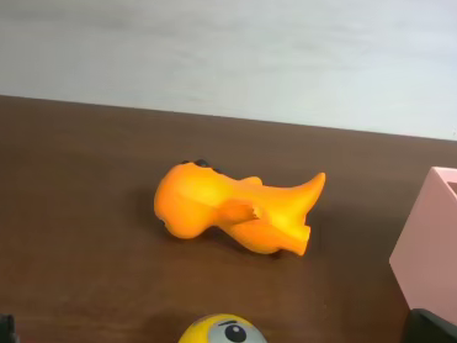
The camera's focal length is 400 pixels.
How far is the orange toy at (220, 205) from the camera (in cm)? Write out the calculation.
True size ≈ 12.8 cm
Edge pixels: (155, 199), (306, 214)
Size in pixels = sqrt((306 - 155)^2 + (214 - 199)^2) = 152 px
Distance from the camera = focal length * true size / size in pixels = 400 * 12.8 / 152 = 33.7 cm
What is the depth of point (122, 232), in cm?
37.1
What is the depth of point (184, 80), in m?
0.594
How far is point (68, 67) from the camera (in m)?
0.591
